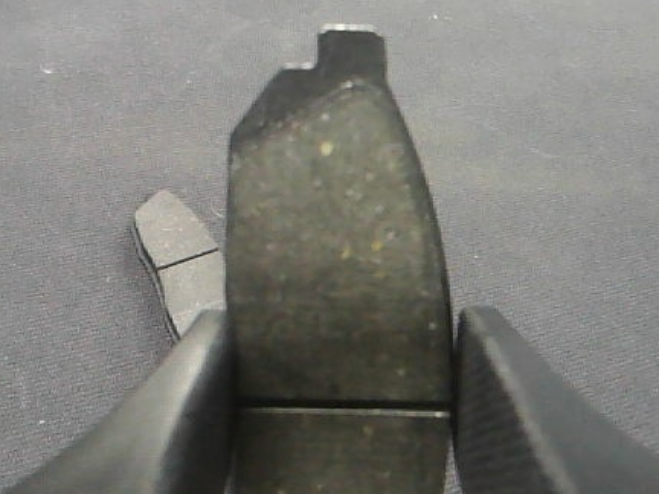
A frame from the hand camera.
what is distance between the surface at [170, 331] and the surface at [612, 275]
Report lengths in centimeters.
=> 23.8
From where this photo was taken, how far away is the surface at [516, 110]? Report lengths in centimeters.
=> 49.2
How much depth separates the surface at [131, 441] from the surface at [595, 374]? Report lengths in centimeters.
=> 29.5
